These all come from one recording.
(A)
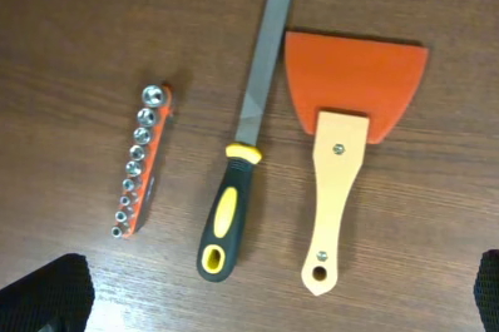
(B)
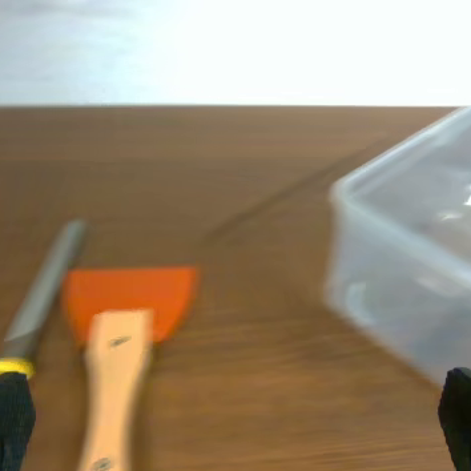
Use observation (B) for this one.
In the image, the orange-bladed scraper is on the left.
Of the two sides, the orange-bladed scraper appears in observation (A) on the right.
